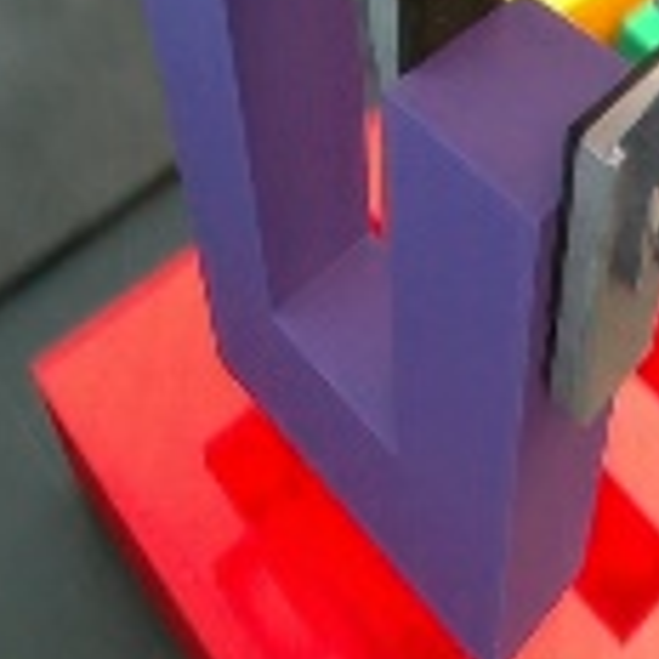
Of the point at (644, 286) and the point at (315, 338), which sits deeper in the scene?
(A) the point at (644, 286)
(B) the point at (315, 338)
B

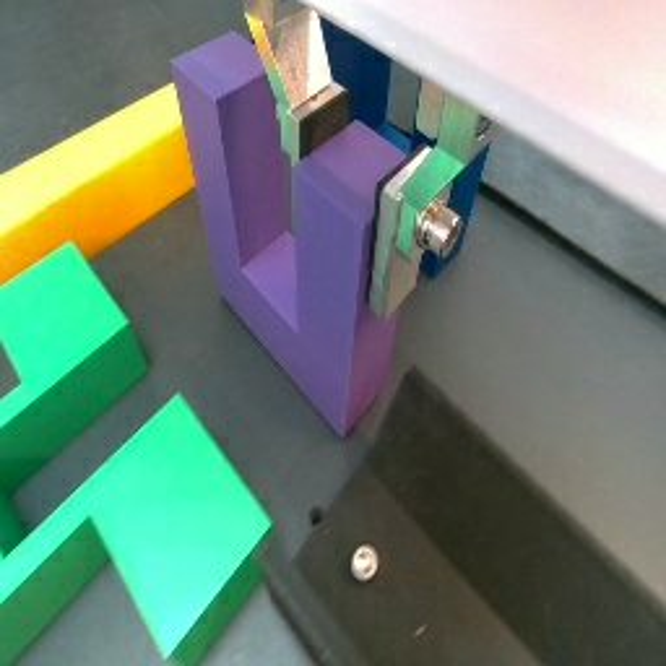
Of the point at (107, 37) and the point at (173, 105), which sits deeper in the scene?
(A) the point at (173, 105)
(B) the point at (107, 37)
B

